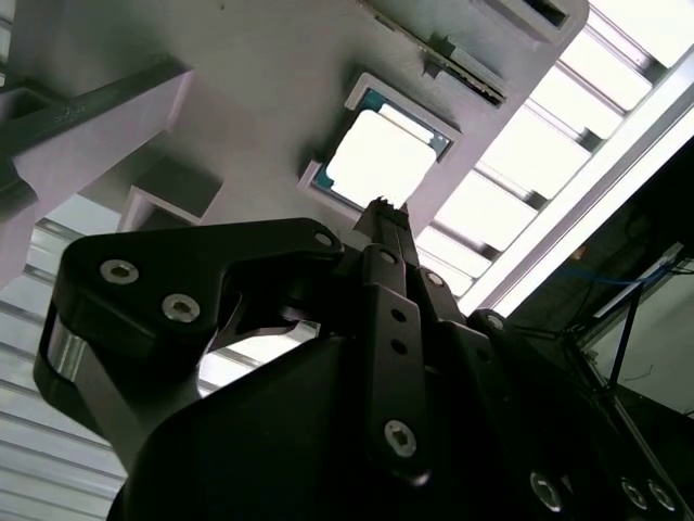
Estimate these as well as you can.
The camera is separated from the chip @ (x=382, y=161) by 8.0 inches.
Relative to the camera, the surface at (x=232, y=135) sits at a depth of 8.3 inches.
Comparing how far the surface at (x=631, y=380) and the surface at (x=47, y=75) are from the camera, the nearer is the surface at (x=47, y=75).
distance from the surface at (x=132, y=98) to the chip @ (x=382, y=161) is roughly 4.2 inches
